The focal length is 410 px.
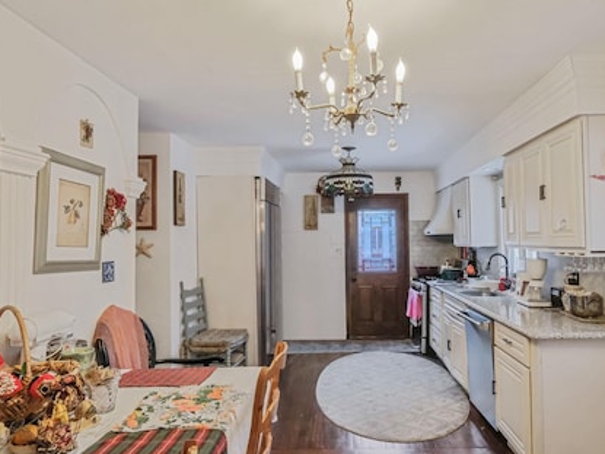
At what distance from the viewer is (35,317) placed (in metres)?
1.96

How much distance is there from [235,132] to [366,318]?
3.40m

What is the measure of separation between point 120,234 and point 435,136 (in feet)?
9.51

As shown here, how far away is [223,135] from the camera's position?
388 centimetres

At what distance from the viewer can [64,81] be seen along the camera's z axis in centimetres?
221

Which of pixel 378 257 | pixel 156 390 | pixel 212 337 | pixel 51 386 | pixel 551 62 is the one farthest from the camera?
pixel 378 257

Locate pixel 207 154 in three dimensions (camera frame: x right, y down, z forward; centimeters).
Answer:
(-97, -76, 440)

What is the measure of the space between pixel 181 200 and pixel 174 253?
0.51 meters

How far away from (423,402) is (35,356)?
293 cm

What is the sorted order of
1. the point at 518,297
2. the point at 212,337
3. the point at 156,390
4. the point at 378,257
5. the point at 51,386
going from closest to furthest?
the point at 51,386
the point at 156,390
the point at 518,297
the point at 212,337
the point at 378,257

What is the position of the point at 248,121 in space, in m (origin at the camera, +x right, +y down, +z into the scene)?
(-0.43, -0.87, 3.47)

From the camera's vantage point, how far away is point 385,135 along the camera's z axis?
155 inches

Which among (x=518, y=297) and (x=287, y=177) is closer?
(x=518, y=297)

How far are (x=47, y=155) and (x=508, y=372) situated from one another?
2.88 m

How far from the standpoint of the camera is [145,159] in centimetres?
371

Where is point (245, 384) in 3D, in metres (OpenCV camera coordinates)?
(-0.23, 0.66, 1.75)

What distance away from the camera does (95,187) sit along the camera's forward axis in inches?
97.0

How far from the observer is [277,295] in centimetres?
528

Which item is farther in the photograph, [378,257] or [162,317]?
[378,257]

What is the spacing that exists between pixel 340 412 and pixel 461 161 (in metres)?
2.91

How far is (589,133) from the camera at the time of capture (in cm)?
221

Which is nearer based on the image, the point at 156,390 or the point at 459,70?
the point at 156,390

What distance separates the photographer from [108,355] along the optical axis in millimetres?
2403
